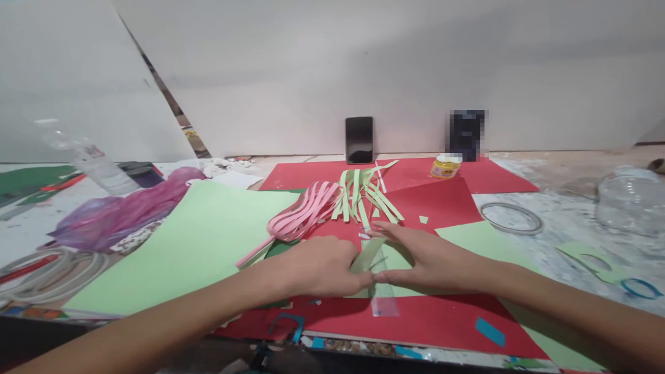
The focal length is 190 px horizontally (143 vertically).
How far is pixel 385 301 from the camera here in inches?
8.83

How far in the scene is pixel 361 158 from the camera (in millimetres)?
545

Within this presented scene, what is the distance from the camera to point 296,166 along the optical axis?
587mm

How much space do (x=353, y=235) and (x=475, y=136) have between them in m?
0.432

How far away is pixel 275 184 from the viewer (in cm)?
49.5

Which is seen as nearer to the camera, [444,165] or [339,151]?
[444,165]

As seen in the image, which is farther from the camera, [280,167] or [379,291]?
[280,167]

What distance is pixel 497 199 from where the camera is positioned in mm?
370

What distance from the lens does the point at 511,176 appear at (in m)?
0.433

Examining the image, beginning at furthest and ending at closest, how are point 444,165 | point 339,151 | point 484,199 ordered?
point 339,151 → point 444,165 → point 484,199

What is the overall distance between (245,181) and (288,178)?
0.111 m

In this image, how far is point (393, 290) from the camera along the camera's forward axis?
0.777 feet

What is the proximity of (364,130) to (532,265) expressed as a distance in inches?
18.53

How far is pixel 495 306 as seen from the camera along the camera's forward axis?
207 mm

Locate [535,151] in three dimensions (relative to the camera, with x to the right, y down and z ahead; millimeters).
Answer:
(555, -130, 525)

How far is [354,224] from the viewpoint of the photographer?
340 mm

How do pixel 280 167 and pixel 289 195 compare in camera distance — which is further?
pixel 280 167

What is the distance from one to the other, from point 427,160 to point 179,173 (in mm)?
627

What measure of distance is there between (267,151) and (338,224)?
0.459 meters

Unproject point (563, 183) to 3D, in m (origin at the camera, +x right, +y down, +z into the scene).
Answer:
(0.487, -0.011, 0.402)

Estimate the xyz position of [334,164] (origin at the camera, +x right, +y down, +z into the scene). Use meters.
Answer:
(0.005, -0.092, 0.596)

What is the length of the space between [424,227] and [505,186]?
24.4 cm

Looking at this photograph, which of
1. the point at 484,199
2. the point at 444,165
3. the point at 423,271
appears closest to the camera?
the point at 423,271
